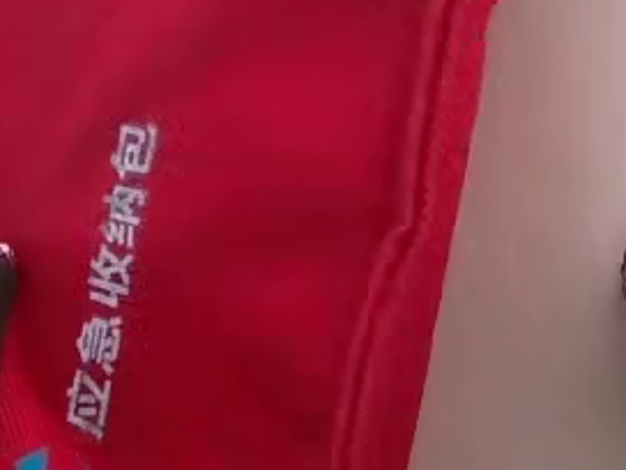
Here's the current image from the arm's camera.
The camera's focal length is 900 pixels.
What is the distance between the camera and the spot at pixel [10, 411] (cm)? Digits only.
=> 9.7
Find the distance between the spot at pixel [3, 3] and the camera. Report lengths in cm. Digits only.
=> 10.3
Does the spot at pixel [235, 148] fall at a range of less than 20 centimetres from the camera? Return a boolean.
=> true
